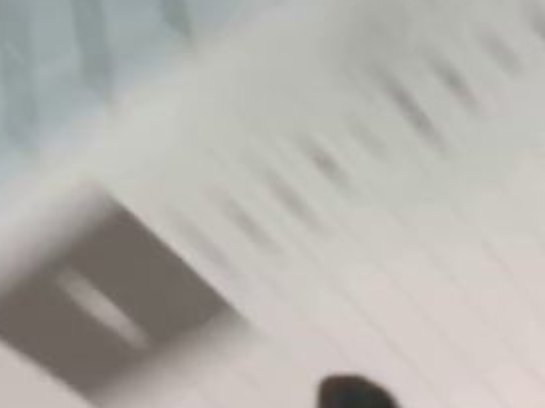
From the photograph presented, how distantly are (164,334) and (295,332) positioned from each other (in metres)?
0.05

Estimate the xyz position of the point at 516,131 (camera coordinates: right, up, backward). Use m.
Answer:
(0.075, 0.023, -0.382)

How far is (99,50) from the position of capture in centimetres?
50.3

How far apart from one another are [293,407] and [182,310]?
0.181 feet

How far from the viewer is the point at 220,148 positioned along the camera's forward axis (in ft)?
1.44

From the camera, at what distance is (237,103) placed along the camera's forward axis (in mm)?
446

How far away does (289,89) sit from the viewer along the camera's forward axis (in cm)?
43.6

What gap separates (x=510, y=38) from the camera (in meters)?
0.40

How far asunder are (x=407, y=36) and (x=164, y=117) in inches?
3.91

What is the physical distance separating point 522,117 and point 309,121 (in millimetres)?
76

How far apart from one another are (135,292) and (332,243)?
0.07m

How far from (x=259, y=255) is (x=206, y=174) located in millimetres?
45

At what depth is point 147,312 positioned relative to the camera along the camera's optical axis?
41.7cm

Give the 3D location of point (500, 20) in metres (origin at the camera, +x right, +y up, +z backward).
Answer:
(0.075, 0.061, -0.405)

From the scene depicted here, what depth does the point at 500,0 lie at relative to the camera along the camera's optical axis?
0.41 meters

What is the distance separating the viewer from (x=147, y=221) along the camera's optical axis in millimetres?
437

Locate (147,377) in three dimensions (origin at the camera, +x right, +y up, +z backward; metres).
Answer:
(-0.042, -0.059, -0.404)

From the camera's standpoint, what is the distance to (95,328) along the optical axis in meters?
0.42
